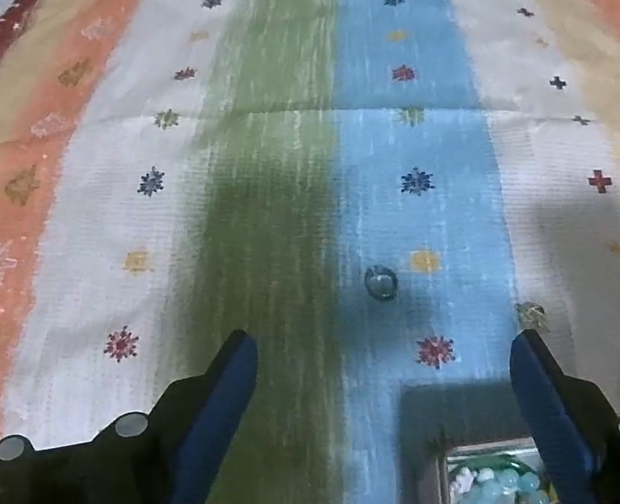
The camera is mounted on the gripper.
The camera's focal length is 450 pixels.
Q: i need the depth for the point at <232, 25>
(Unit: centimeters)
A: 38.7 centimeters
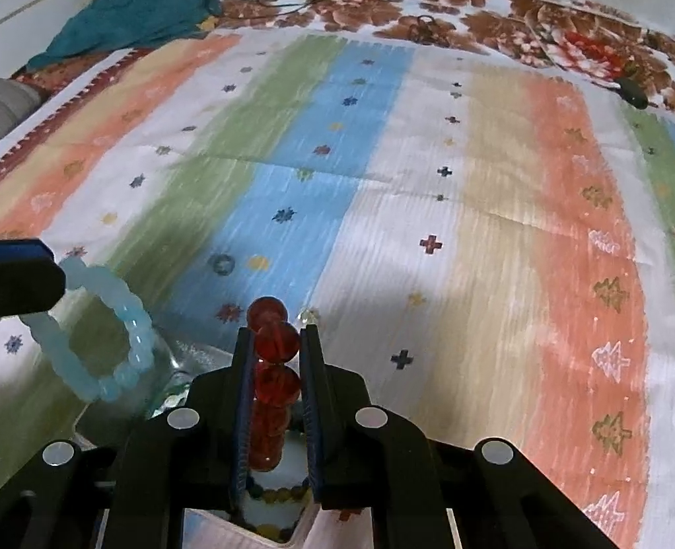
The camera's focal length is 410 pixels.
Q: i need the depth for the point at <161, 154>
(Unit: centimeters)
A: 44.9 centimeters
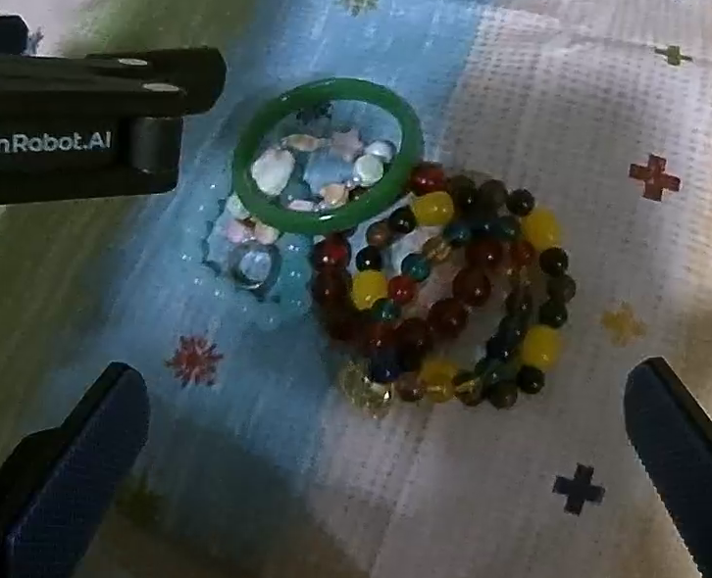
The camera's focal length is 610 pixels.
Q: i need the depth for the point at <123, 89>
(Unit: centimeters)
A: 9.5 centimeters
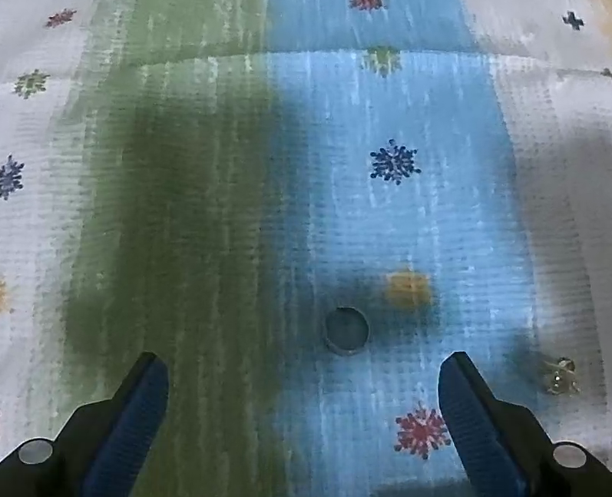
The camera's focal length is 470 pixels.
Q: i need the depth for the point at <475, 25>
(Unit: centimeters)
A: 24.0 centimeters
